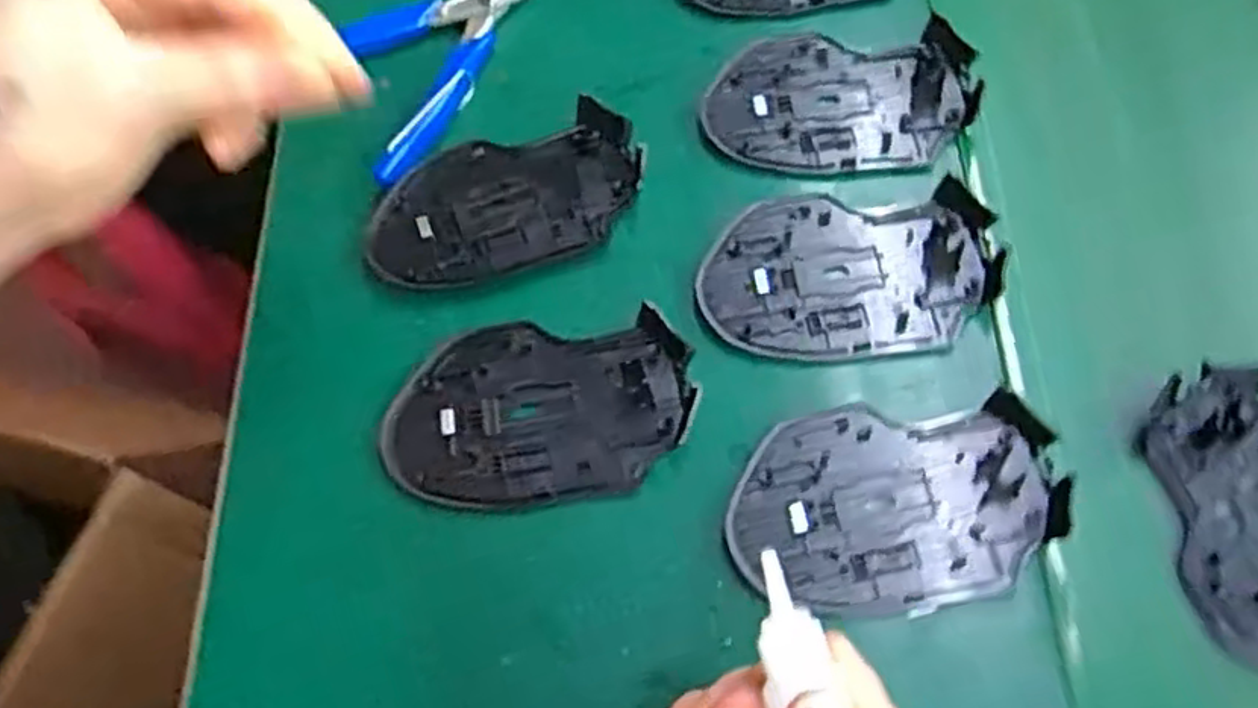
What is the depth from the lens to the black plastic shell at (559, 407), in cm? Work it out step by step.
Opposite edges: (378, 438), (698, 386)
True size across the line of sight ~ 12.2 cm
Size in the image = sqrt((698 - 378)**2 + (438 - 386)**2) = 324 px
Focal length ~ 930 px
Distance = focal length * true size / size in the image = 930 * 12.2 / 324 = 35.0 cm
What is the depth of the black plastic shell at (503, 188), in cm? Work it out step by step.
Opposite edges: (363, 259), (642, 149)
True size across the line of sight ~ 12.4 cm
Size in the image = sqrt((642 - 363)**2 + (259 - 149)**2) = 300 px
Distance = focal length * true size / size in the image = 930 * 12.4 / 300 = 38.4 cm
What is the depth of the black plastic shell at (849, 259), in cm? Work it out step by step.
Opposite edges: (693, 293), (1006, 256)
True size across the line of sight ~ 12.4 cm
Size in the image = sqrt((1006 - 693)**2 + (293 - 256)**2) = 315 px
Distance = focal length * true size / size in the image = 930 * 12.4 / 315 = 36.6 cm
